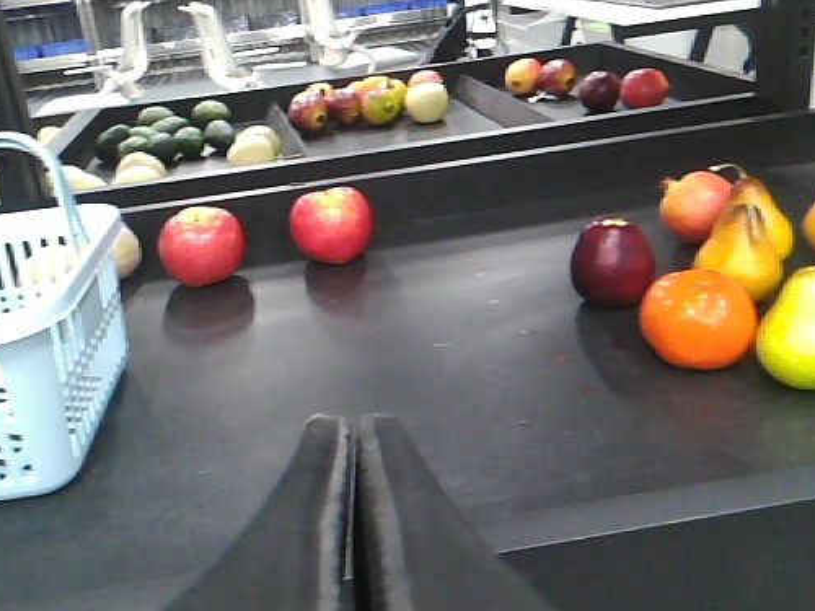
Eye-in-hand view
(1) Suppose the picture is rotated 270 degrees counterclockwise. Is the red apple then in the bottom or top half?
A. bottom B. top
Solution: B
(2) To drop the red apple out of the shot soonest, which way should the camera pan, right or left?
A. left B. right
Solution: B
